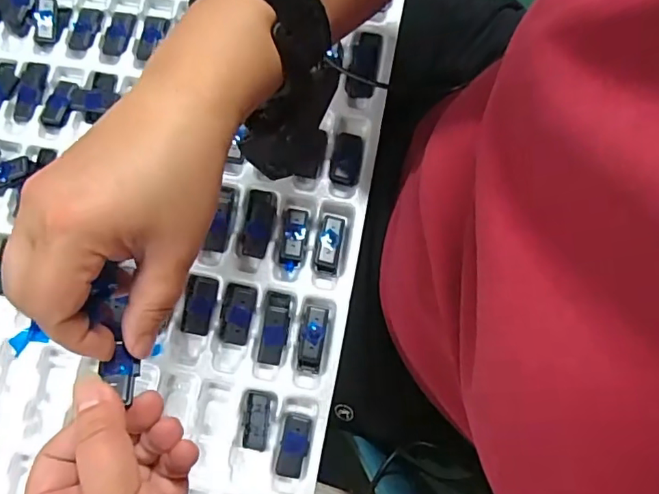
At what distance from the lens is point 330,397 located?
35.2 cm

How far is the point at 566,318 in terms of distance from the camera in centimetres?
18.5

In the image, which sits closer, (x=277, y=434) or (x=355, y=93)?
(x=277, y=434)

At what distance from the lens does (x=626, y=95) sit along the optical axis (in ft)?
0.607

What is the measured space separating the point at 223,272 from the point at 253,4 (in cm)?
18.7

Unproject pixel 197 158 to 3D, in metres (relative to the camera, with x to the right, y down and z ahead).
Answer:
(-0.054, -0.035, 0.206)

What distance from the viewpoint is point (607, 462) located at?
166 mm

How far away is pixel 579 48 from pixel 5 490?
1.283 feet

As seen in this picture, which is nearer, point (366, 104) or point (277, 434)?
point (277, 434)

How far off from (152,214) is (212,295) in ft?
0.564

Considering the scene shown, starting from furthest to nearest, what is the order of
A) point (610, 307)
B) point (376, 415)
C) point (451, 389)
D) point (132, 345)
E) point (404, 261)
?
point (376, 415), point (404, 261), point (451, 389), point (132, 345), point (610, 307)

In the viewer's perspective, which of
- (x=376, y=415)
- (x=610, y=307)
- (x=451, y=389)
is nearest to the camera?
(x=610, y=307)

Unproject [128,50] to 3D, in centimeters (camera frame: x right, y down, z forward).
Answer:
(-15.9, -15.2, 39.5)

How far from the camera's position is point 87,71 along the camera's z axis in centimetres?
38.9

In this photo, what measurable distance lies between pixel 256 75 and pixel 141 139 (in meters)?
0.057

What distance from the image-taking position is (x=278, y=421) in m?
0.350

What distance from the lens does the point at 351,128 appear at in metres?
0.403

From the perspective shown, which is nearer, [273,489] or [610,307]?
[610,307]

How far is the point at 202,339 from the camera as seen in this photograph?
0.354 metres

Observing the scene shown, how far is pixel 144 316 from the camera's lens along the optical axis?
0.702 feet

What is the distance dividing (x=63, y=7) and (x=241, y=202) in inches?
8.92

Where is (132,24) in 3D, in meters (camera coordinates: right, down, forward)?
(-0.158, -0.175, 0.403)
